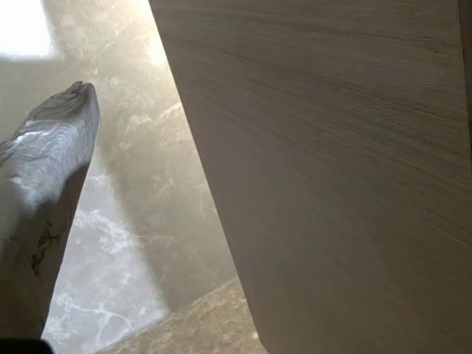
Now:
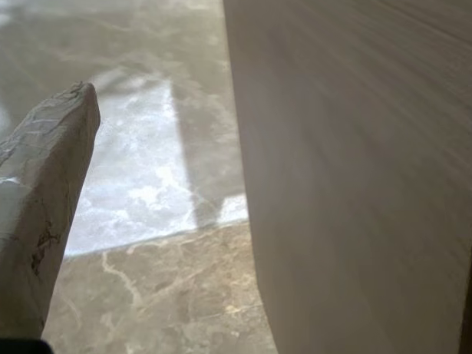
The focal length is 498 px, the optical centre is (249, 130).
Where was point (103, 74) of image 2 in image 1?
out of view
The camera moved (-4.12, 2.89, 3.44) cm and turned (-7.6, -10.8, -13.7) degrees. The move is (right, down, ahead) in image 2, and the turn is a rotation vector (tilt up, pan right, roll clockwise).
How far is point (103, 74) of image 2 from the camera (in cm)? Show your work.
Match in image 1: out of view, so can't triangulate
Estimated depth ≈ 45.9 cm
